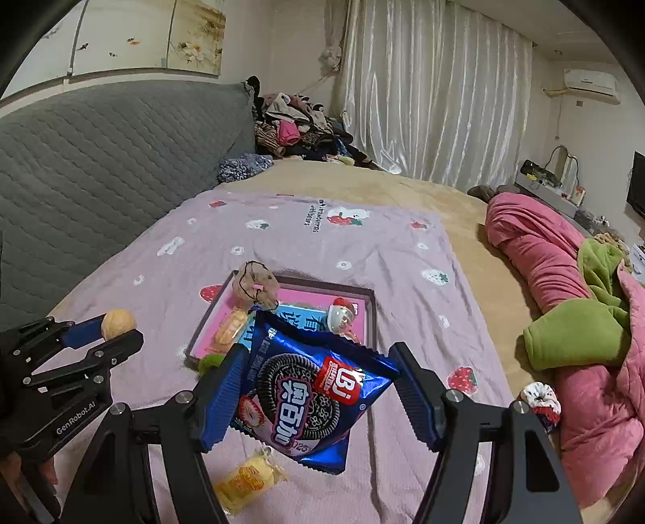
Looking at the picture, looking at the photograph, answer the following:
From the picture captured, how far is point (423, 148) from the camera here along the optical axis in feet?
6.91

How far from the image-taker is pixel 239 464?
24.2 cm

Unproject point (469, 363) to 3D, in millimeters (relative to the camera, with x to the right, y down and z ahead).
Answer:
(277, 153, 384)

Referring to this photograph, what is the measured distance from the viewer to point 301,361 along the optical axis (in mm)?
96

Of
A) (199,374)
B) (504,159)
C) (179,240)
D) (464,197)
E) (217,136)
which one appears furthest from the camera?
(504,159)

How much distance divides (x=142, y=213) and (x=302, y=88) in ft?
7.23

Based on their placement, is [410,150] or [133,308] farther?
[410,150]

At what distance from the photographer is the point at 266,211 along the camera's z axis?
802mm

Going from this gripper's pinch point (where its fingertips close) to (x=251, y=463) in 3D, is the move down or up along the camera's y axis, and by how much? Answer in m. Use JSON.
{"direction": "down", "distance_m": 0.179}

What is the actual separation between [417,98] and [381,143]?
0.63m

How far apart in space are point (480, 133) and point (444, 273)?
2475 mm

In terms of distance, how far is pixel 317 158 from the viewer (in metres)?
1.67

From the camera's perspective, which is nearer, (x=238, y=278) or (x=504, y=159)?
(x=238, y=278)

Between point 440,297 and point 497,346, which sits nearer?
point 497,346

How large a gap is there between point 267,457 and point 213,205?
0.81m

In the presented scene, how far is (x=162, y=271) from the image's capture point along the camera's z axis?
0.53 meters

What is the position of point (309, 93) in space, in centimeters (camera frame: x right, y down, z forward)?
(-11.3, -193.6, 200.4)

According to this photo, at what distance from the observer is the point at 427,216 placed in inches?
34.90

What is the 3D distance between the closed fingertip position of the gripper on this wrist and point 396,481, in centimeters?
25.9

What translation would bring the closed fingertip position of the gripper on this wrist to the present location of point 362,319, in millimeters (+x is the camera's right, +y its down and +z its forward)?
(79, 36, 337)

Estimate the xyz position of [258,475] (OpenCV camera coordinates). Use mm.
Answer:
(-71, 223, 214)

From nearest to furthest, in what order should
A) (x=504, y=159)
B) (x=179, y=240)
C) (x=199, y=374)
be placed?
(x=199, y=374), (x=179, y=240), (x=504, y=159)

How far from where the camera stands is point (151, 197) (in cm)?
73.9

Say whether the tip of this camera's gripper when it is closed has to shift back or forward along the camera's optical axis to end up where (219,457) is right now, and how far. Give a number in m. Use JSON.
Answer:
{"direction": "forward", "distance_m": 0.116}

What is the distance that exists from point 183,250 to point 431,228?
0.80m

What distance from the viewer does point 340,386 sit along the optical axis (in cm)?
9.3

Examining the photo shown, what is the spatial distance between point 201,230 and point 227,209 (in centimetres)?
15.7
